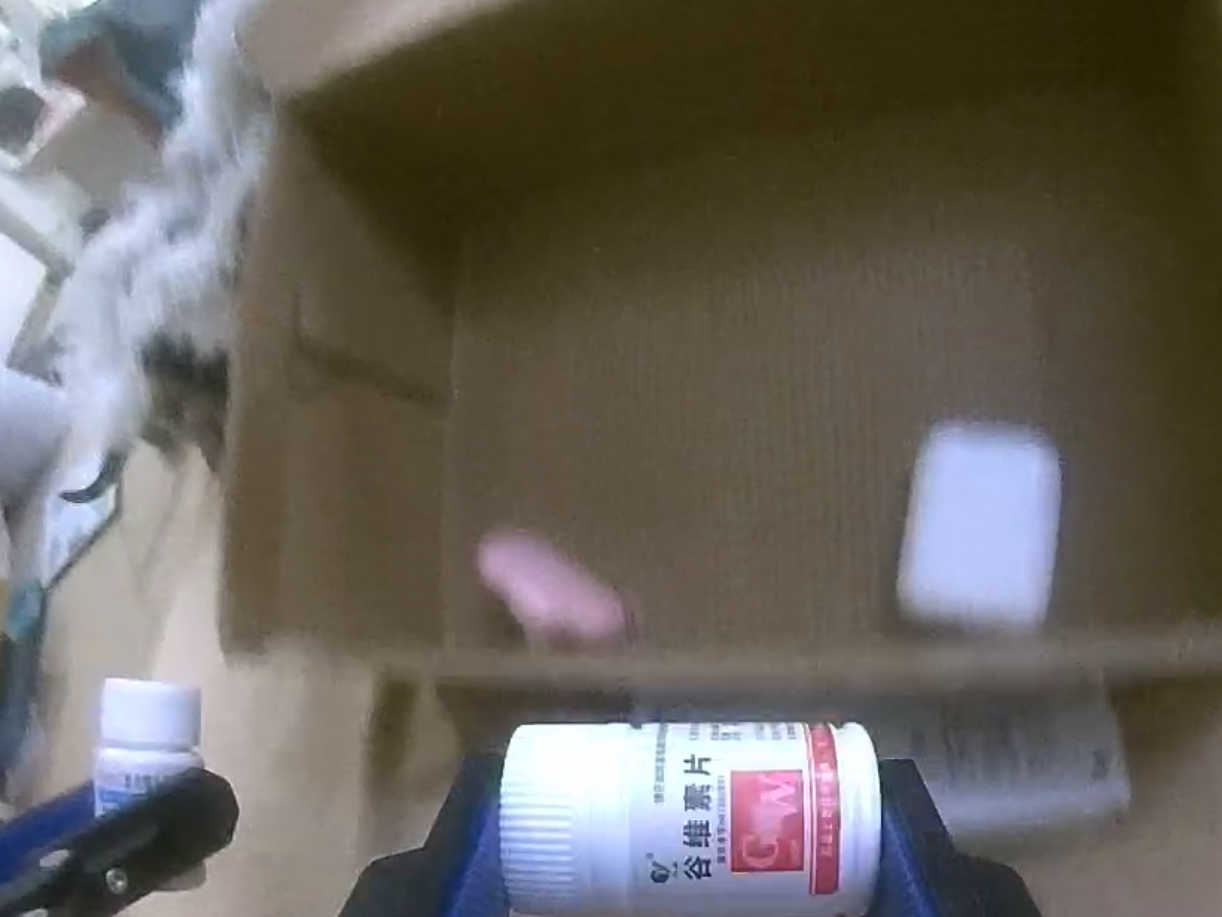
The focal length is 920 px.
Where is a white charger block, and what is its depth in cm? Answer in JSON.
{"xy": [978, 557], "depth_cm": 23.1}
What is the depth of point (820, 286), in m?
0.279
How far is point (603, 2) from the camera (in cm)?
21.9
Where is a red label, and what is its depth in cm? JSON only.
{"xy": [771, 812], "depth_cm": 10.5}
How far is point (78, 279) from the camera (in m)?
0.423
